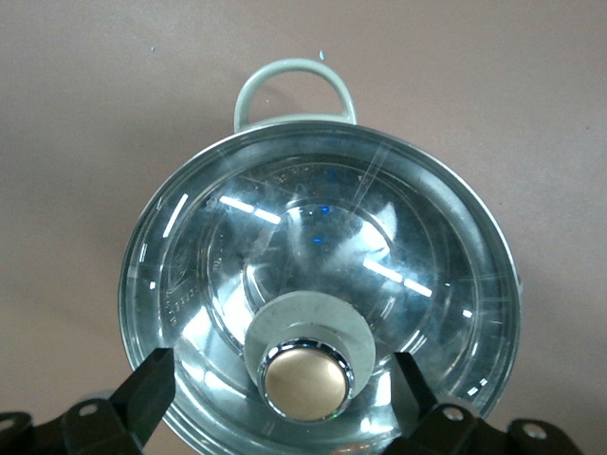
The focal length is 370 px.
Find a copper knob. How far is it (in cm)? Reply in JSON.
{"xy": [305, 377], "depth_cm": 15.7}
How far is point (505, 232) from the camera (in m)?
0.329
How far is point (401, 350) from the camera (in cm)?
25.2
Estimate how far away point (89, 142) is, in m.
0.345
